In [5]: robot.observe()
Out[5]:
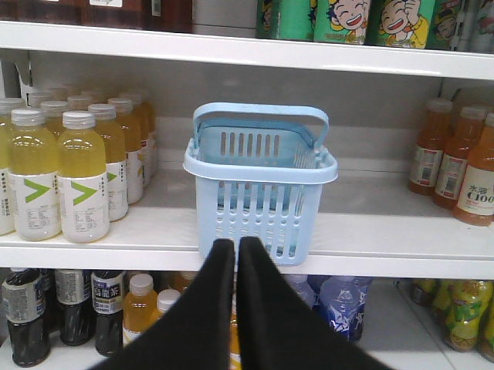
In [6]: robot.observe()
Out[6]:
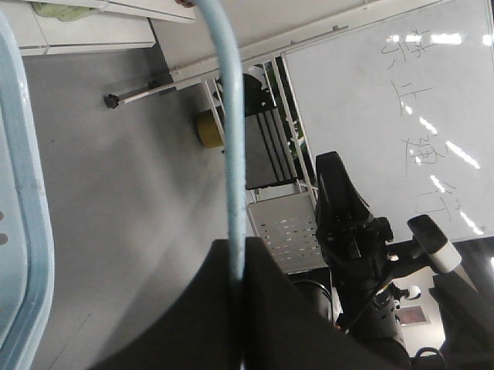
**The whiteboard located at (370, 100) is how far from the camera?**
178.3 cm.

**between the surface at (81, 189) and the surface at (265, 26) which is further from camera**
The surface at (265, 26).

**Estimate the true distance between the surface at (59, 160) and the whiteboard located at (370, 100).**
135.8 cm.

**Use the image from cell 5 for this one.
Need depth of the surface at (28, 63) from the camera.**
77.4 cm.

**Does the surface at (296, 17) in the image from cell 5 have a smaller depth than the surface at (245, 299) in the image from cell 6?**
No.

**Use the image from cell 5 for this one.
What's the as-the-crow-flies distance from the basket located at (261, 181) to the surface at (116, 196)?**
26.2 cm.

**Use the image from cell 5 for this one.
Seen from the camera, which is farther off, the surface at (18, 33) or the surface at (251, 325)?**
The surface at (18, 33).

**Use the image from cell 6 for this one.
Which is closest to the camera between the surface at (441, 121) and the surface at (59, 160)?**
The surface at (59, 160).

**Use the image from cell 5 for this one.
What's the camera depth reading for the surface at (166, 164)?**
86.5 cm.

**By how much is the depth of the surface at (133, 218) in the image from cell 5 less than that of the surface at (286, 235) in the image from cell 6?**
149.4 cm.

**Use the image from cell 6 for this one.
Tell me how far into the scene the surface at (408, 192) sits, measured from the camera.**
190.1 cm.

